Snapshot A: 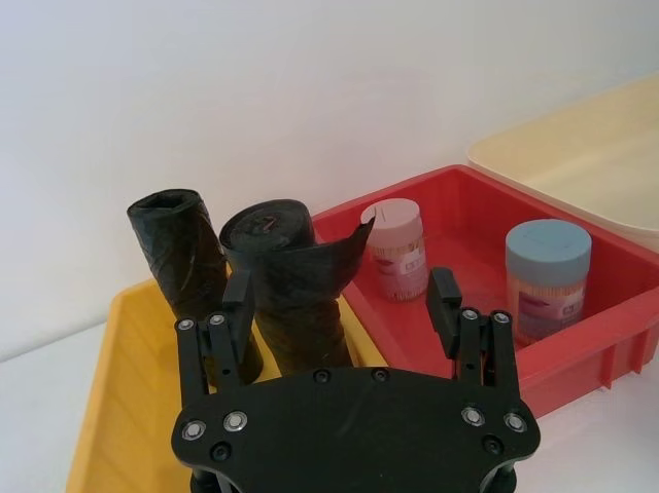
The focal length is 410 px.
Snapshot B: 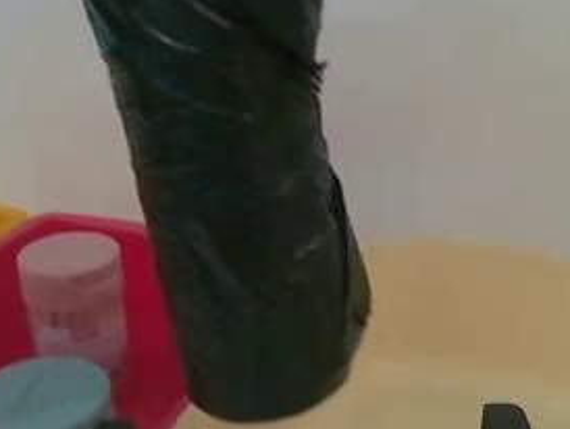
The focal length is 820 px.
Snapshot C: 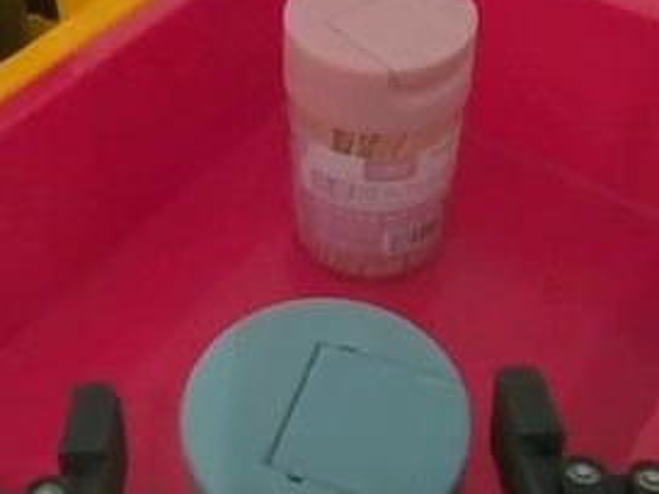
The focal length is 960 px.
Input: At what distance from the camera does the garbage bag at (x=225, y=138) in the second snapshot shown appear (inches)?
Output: about 7 inches
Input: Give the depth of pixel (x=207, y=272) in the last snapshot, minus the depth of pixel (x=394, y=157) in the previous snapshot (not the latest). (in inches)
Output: -8 inches
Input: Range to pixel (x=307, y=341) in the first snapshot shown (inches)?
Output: about 9 inches
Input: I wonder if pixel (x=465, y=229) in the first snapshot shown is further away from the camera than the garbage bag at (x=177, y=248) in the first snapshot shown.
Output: yep
